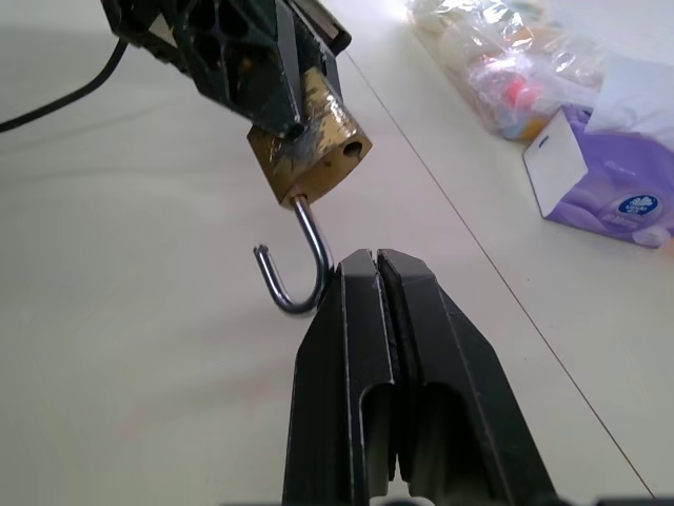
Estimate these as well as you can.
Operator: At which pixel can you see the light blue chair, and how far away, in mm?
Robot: not in this picture
